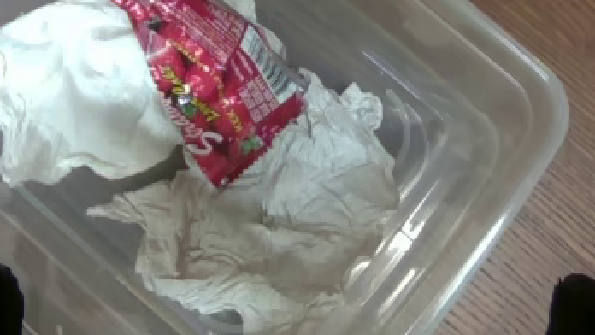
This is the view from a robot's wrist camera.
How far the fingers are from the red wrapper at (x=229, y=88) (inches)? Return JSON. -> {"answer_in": 6.3}
